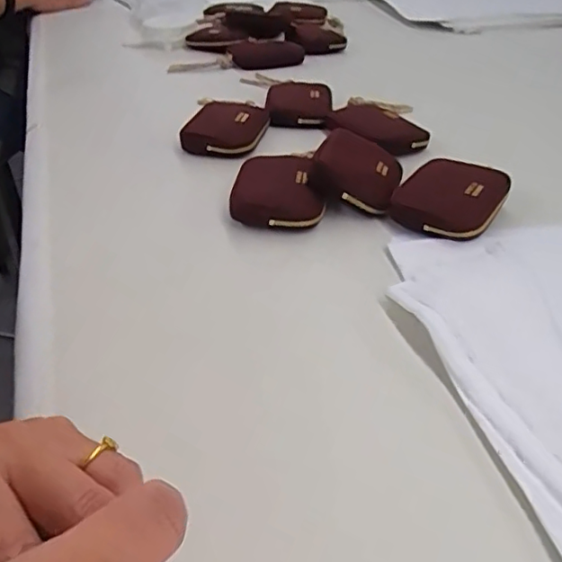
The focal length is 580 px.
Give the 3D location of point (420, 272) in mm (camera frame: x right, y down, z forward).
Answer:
(106, -6, 440)

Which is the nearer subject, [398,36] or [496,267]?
[496,267]

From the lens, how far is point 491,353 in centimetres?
36.5

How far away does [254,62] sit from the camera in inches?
33.88

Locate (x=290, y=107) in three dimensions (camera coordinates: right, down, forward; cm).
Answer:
(1.2, -20.9, 68.7)

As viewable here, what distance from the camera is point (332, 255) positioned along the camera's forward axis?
0.476 meters

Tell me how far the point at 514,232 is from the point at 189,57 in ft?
1.994

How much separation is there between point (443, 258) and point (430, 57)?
0.819m

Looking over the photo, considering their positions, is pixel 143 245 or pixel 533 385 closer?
pixel 533 385

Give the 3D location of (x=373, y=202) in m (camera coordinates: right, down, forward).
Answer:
(0.082, -0.069, 0.507)

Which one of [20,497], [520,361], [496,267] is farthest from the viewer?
[496,267]

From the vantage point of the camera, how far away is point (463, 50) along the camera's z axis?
108.0 cm

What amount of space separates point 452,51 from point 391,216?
2.430 ft

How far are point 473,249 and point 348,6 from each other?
0.942 m

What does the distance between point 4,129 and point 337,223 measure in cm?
91.4

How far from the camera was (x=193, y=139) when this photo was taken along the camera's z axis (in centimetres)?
61.2

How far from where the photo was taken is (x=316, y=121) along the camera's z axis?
66.2 cm

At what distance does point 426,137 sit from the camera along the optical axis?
620mm

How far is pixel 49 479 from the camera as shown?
19.8 centimetres

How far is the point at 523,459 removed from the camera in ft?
1.023

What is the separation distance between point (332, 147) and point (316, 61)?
0.382 m

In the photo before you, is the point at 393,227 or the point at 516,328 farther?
the point at 393,227

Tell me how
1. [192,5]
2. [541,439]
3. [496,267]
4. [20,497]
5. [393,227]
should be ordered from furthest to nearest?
[192,5] > [393,227] > [496,267] > [541,439] > [20,497]
